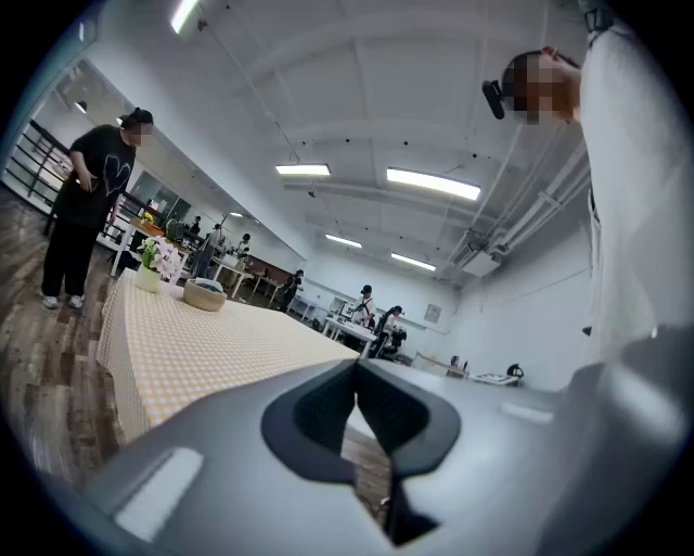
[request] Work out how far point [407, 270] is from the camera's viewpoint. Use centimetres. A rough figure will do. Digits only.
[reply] 520
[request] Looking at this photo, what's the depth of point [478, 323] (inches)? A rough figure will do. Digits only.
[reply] 120
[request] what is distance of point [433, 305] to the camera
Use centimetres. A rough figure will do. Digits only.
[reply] 487
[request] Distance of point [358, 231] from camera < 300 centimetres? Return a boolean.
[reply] false
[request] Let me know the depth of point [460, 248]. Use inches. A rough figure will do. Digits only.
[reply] 125
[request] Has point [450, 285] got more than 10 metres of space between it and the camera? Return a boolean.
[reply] false
